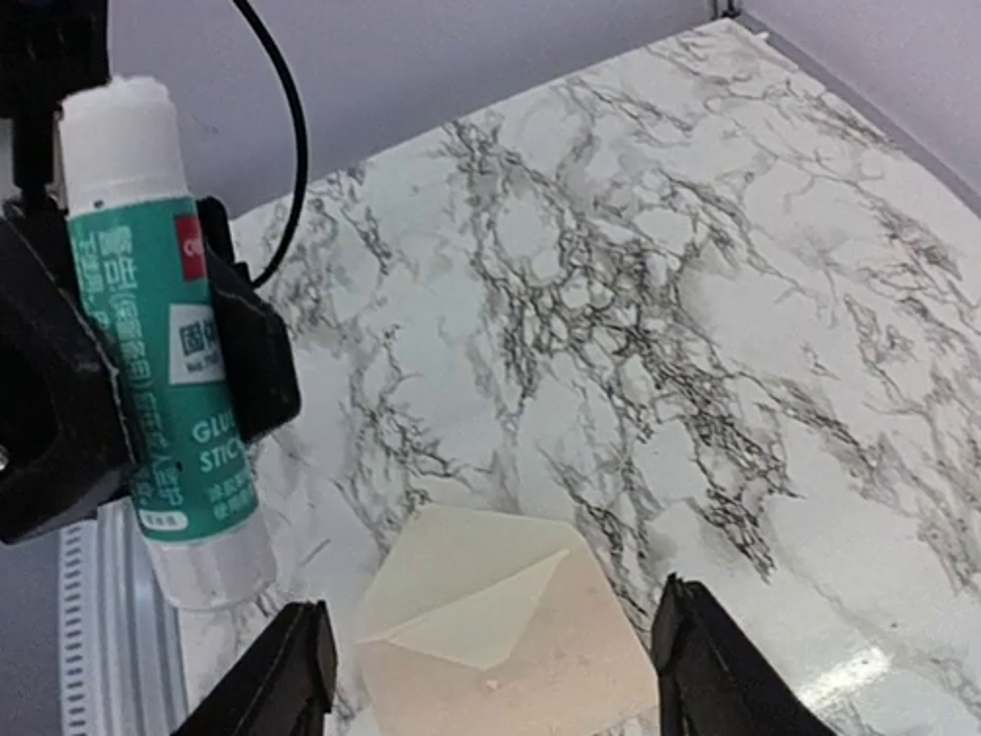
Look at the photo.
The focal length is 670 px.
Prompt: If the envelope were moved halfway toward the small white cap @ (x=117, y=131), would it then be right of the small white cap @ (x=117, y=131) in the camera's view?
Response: yes

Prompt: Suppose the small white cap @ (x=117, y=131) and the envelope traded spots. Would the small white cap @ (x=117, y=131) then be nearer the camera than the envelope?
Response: no

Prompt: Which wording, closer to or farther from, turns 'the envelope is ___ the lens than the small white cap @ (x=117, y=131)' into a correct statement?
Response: farther from

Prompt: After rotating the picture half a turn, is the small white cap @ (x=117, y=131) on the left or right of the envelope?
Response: right

